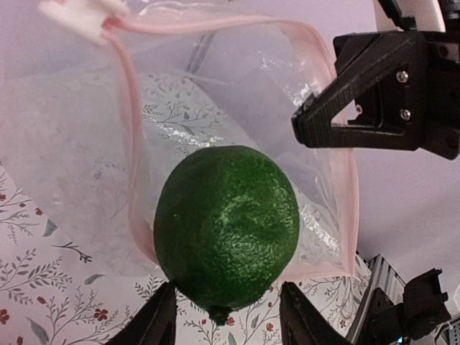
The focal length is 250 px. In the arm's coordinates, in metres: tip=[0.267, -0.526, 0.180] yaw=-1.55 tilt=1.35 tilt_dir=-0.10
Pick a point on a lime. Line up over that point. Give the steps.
Lime: pixel (226, 230)
Where the gripper would land: (228, 293)
Offset right in the picture ≈ -0.015 m
Offset up in the picture ≈ 0.010 m
Picture right, in the arm's axes = (cos(yaw), sin(yaw)) = (cos(-1.55), sin(-1.55)) = (0.021, -1.000)
Picture up, in the arm's axes = (-sin(yaw), cos(yaw)) = (1.000, 0.021)
Move = offset right * picture right + offset up * picture up = -0.015 * (0.021, -1.000) + 0.010 * (1.000, 0.021) = (0.010, 0.015) m
Target = tip + move = (0.267, -0.526) + (0.010, 0.015) = (0.277, -0.511) m
Length of the move = sqrt(0.010^2 + 0.015^2) = 0.018 m
Lined up before the move (within 0.02 m)? 0.018 < 0.02, so yes
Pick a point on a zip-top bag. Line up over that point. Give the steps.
Zip-top bag: pixel (72, 144)
Where the gripper would land: (228, 293)
Offset right in the picture ≈ -0.170 m
Offset up in the picture ≈ 0.227 m
Picture right, in the arm's axes = (cos(yaw), sin(yaw)) = (cos(-1.55), sin(-1.55)) = (0.021, -1.000)
Picture up, in the arm's axes = (-sin(yaw), cos(yaw)) = (1.000, 0.021)
Move = offset right * picture right + offset up * picture up = -0.170 * (0.021, -1.000) + 0.227 * (1.000, 0.021) = (0.223, 0.175) m
Target = tip + move = (0.267, -0.526) + (0.223, 0.175) = (0.490, -0.351) m
Length of the move = sqrt(0.223^2 + 0.175^2) = 0.283 m
Lined up before the move (within 0.02 m)? 0.283 >= 0.02, so no
